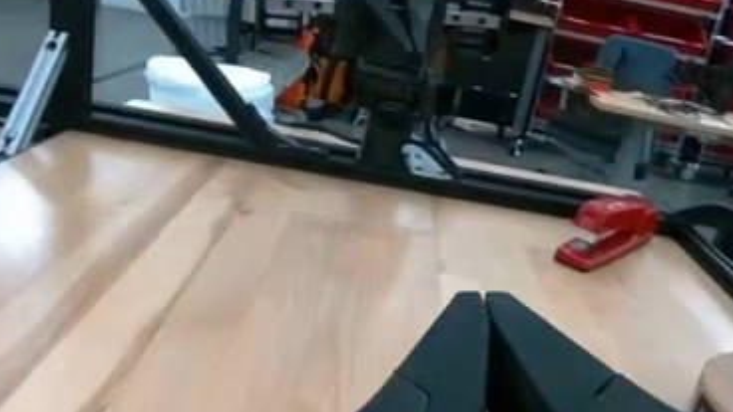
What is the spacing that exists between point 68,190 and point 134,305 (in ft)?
0.684

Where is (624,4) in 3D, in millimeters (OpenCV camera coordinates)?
(1502, -1172, 3648)

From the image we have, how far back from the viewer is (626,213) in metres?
0.652

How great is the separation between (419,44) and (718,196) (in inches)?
146.34

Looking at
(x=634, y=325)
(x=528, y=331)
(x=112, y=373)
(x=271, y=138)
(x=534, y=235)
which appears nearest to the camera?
(x=528, y=331)

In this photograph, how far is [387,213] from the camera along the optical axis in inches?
26.49

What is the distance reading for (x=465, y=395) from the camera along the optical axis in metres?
0.069

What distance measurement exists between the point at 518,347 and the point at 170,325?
37.3cm

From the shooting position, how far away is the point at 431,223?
2.194 ft

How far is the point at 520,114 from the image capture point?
3.683 m

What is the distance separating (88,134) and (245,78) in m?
1.572

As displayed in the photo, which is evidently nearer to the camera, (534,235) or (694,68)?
(534,235)

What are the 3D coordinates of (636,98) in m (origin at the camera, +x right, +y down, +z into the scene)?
(1.161, -0.462, 2.693)

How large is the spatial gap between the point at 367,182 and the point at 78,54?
34.3 cm

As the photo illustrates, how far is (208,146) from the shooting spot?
29.57 inches

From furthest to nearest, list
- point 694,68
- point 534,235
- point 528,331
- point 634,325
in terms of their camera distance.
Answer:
point 694,68 > point 534,235 > point 634,325 > point 528,331

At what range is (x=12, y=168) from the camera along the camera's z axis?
0.623m

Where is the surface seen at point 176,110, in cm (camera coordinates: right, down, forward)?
(-23.6, -11.9, 82.9)

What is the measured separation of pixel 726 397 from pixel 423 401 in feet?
1.287

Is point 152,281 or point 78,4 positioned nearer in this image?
point 152,281

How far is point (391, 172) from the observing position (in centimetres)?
75.5

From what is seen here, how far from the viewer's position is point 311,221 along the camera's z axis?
617 millimetres

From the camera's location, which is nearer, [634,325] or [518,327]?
[518,327]
